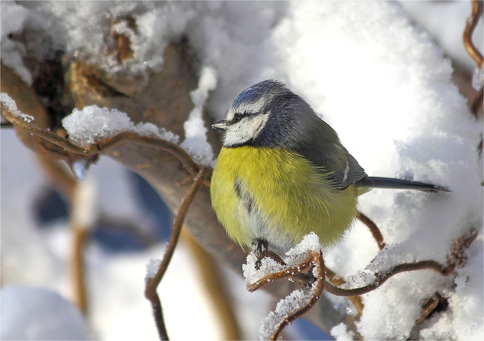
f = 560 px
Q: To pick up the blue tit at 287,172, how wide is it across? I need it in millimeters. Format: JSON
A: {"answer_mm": 56}
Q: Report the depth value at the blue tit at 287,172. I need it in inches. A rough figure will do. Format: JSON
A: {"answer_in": 8}
